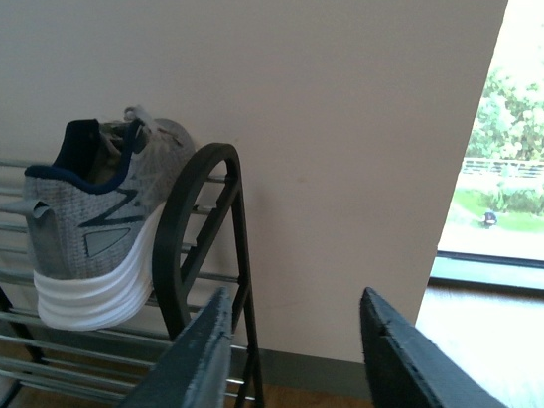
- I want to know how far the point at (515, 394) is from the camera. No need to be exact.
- approximately 0.79 m
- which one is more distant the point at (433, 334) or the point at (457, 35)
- the point at (433, 334)
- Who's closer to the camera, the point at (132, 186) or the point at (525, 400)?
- the point at (132, 186)
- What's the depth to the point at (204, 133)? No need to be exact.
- approximately 0.47 m
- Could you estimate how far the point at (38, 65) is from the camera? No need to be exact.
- approximately 0.45 m
